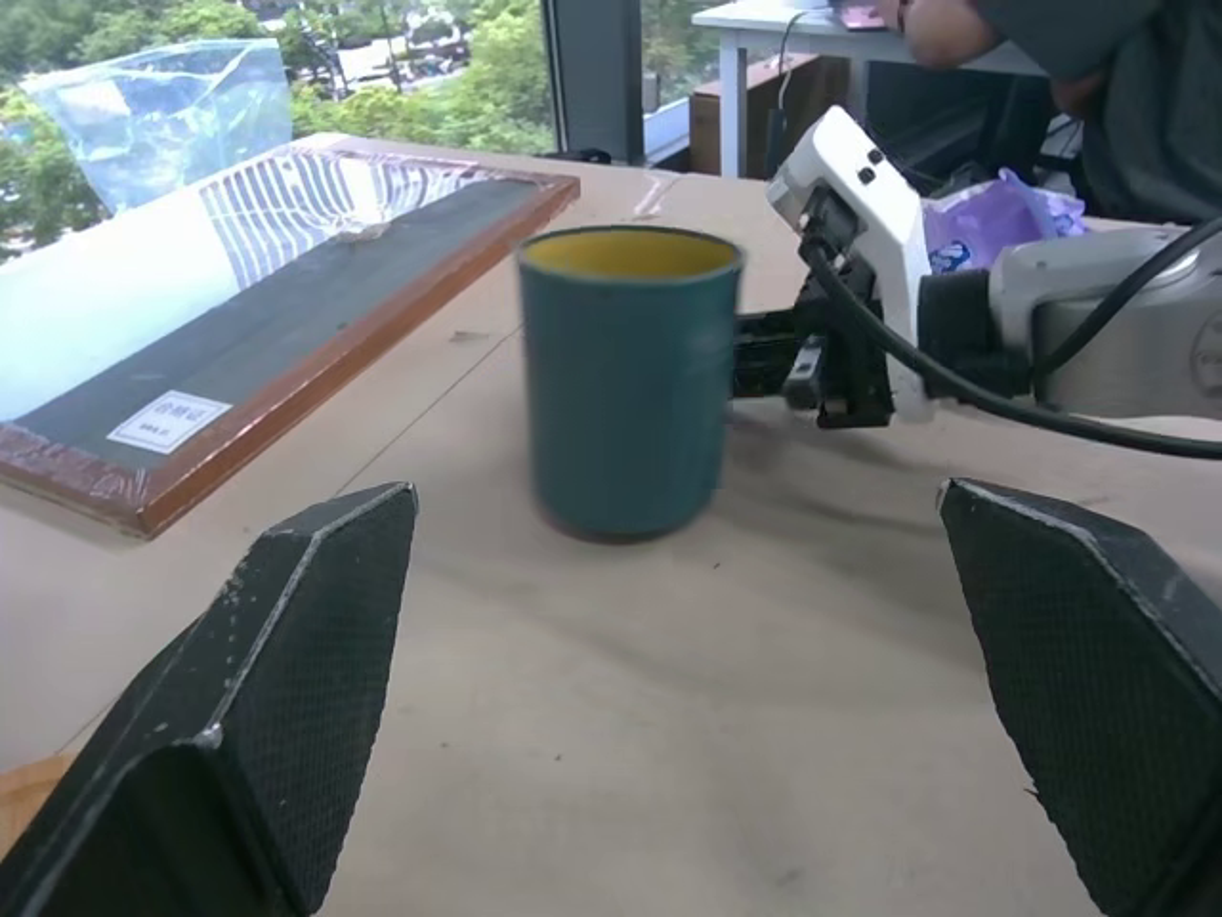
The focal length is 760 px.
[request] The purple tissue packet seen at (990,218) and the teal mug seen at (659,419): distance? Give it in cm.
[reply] 23 centimeters
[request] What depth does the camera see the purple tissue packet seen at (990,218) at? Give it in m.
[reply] 0.36 meters
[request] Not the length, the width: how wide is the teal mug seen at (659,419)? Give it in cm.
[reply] 7 centimeters
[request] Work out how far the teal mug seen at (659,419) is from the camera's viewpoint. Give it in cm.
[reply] 25 centimeters
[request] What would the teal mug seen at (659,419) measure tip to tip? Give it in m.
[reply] 0.11 meters
